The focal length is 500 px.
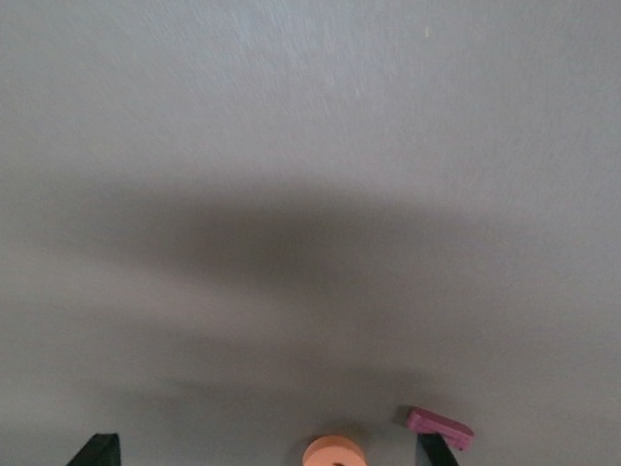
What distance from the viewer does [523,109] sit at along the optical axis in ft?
0.609

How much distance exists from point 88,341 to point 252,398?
0.227ft

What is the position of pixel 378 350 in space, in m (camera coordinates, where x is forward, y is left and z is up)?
(0.202, -0.028, -0.048)

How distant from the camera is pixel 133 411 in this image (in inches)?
7.90

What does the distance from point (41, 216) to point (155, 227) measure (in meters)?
0.042

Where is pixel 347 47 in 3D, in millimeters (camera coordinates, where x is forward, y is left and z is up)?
(178, -13, 65)

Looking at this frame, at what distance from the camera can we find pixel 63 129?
178 mm

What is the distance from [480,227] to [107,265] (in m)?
0.144

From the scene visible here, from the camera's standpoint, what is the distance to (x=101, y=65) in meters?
0.174

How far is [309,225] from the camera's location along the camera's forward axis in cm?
19.0

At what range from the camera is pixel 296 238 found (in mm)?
190

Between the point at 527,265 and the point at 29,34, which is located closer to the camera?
the point at 29,34

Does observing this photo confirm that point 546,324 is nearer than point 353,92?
No

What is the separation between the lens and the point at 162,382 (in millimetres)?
199

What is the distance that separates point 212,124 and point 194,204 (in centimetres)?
3.0

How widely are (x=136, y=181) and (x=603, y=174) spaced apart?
0.176 meters

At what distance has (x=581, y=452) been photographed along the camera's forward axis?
217 millimetres

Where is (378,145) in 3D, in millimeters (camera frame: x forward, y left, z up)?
(185, -25, 32)

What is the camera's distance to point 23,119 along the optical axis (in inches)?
6.93

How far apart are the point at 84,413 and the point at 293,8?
6.94 inches
